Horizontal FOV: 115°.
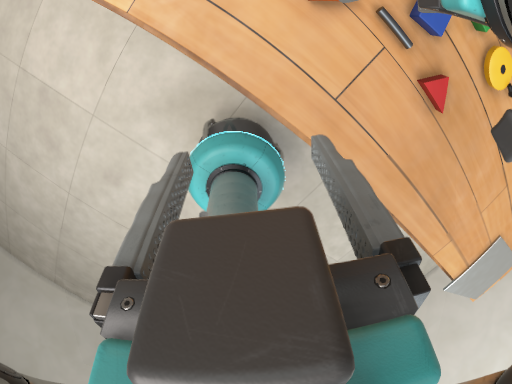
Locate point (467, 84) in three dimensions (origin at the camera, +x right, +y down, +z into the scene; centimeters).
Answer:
(39.7, -20.2, 33.1)

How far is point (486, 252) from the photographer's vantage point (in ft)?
2.039

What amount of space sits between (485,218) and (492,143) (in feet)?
0.892

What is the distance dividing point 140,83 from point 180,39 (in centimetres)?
86.4

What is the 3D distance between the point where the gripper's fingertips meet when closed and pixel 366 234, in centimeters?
10.1

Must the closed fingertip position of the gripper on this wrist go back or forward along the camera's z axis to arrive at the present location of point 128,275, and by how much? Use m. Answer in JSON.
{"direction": "back", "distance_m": 0.089}

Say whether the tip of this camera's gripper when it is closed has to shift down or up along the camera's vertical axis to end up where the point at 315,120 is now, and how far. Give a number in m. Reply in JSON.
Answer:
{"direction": "up", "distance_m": 0.087}

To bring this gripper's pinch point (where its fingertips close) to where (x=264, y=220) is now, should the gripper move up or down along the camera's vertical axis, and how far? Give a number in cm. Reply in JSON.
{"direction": "down", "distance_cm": 3.1}

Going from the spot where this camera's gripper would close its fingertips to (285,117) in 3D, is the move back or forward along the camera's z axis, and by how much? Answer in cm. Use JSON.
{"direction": "forward", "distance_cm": 21.1}

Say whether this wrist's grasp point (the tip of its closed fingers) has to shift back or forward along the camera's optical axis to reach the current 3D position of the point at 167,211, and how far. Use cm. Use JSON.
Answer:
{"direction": "back", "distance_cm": 5.1}

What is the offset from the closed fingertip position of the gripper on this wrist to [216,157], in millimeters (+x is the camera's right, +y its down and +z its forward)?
(-123, -85, 636)

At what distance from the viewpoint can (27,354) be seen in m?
1.256

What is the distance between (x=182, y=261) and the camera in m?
0.042

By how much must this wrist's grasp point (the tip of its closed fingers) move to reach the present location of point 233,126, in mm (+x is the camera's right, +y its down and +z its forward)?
(-80, -218, 754)

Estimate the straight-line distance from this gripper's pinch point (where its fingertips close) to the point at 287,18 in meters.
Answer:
0.251

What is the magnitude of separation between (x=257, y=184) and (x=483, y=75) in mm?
722

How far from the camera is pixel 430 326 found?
1653mm

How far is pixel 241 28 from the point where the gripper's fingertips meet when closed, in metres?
0.239

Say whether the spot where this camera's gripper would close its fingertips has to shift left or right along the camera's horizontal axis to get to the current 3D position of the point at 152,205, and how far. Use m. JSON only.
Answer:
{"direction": "left", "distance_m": 0.045}

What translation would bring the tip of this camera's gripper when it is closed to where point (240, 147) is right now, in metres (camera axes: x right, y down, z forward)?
(-0.045, -0.115, 0.625)
